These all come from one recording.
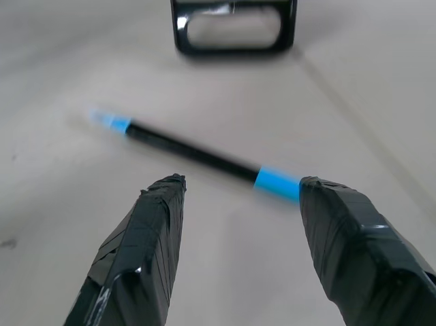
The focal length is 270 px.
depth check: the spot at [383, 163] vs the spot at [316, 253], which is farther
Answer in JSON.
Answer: {"value": "spot at [383, 163]"}
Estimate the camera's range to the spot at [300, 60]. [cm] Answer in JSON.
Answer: {"value_cm": 18.4}
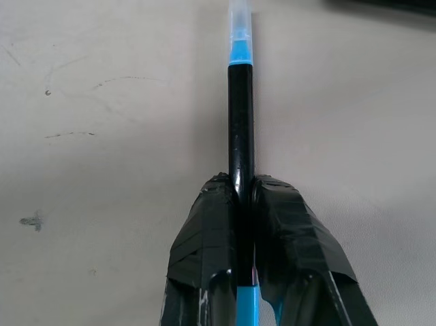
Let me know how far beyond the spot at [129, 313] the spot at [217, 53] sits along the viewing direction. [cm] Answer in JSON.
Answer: {"value_cm": 2.4}
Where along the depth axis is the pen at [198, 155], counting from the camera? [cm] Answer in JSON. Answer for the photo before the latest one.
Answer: {"value_cm": 15.6}
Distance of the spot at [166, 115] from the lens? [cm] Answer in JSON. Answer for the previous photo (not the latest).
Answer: {"value_cm": 16.9}
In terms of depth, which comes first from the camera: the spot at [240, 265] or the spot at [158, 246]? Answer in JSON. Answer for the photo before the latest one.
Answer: {"value": "spot at [158, 246]"}
